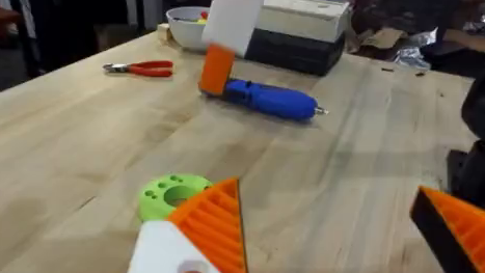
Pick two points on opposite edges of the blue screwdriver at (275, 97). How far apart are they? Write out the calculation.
Physical size ≈ 4.4 cm
Endpoints: (272, 115), (277, 88)
Apparent size = sqrt((277 - 272)^2 + (115 - 88)^2) = 27 px
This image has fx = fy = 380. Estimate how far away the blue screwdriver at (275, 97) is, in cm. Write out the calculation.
Distance from the camera = focal length * physical size / apparent size = 380 * 4.4 / 27 = 61.9 cm
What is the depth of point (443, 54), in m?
1.352
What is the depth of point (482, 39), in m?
1.557
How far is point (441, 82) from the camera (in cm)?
81.5
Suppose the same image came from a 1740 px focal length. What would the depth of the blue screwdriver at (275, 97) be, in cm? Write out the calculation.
Distance from the camera = focal length * physical size / apparent size = 1740 * 4.4 / 27 = 283.6 cm
